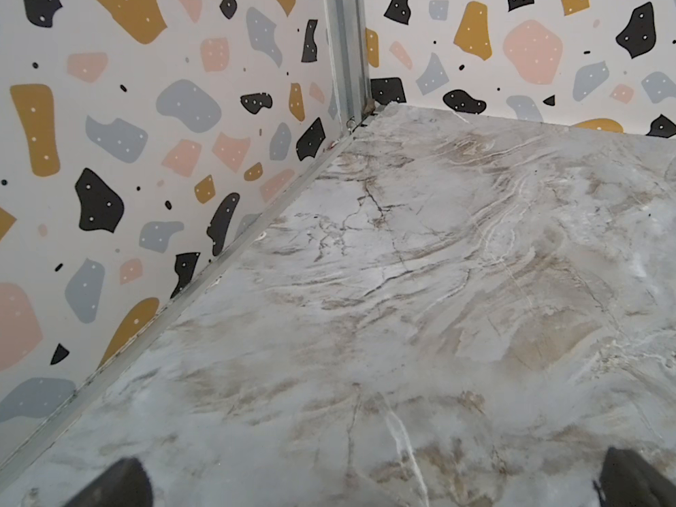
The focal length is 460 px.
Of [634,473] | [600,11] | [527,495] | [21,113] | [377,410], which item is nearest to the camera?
[634,473]

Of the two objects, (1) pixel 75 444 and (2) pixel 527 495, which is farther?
(1) pixel 75 444

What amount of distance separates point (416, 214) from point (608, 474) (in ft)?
0.908

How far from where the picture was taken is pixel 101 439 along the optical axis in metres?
0.252

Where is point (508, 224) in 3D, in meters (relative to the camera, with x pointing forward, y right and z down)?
(0.332, 0.128, -0.020)

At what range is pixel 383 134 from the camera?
0.464m

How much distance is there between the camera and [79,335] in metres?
0.333

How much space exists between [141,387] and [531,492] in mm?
208

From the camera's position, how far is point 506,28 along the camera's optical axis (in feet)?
1.440

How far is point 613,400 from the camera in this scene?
221 mm

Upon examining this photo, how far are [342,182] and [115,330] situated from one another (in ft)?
0.676

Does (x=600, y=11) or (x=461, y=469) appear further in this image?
(x=600, y=11)

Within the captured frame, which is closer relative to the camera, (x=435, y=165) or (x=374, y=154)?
(x=435, y=165)

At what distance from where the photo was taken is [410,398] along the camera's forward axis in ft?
0.788

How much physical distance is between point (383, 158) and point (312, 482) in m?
0.282

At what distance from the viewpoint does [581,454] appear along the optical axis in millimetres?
206

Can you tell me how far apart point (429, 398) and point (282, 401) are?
7.7 centimetres

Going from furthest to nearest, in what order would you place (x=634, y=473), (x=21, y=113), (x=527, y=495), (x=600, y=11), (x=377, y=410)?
(x=600, y=11) > (x=21, y=113) > (x=377, y=410) > (x=527, y=495) > (x=634, y=473)

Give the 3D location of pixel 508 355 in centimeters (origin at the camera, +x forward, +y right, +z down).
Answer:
(24.9, 9.5, 5.2)

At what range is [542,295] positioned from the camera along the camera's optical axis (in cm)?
27.7

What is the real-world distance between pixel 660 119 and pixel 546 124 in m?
0.107

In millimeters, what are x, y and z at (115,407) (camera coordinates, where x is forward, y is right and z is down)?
(266, -119, 77)

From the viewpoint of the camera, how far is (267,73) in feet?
1.425
